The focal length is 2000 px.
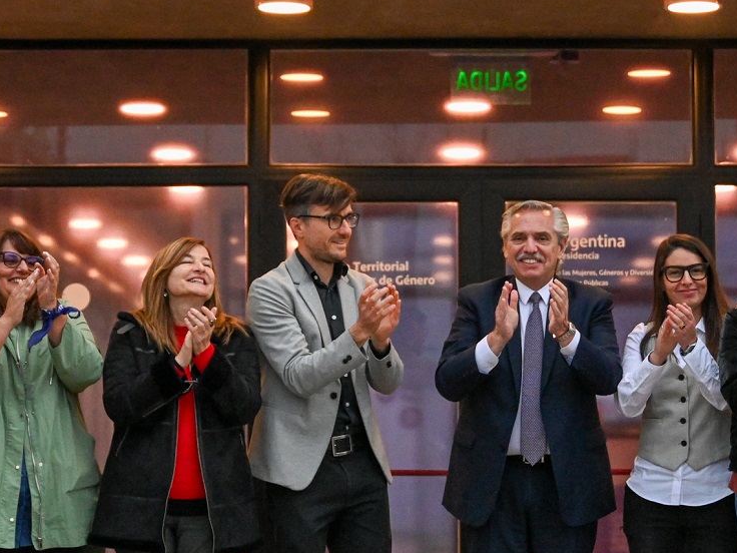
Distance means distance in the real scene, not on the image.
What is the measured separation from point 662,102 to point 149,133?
7.95 ft

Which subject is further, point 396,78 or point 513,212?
point 396,78

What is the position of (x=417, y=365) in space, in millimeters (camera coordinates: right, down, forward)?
(227, 414, 9346)

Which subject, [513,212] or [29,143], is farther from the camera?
[29,143]

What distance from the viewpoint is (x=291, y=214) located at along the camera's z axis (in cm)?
691

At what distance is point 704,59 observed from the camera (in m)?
9.39

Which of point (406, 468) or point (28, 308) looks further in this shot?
point (406, 468)

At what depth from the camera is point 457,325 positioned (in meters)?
6.96

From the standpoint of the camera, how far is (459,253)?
9339 mm

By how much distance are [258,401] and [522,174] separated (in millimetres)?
2991

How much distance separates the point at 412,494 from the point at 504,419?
253 cm

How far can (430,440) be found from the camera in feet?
30.5

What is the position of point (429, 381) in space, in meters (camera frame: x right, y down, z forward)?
(0.28, 0.49, 9.38)

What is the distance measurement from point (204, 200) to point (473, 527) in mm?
2992

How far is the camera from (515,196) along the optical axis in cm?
937

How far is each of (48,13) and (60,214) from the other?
1.00 m

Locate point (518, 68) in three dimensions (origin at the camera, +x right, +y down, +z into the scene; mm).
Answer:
(708, -983, 9418)

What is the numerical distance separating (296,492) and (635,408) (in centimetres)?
118

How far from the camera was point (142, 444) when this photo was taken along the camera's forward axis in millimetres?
6625

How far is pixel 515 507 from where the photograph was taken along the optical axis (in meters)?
6.85

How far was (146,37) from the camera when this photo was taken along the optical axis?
370 inches
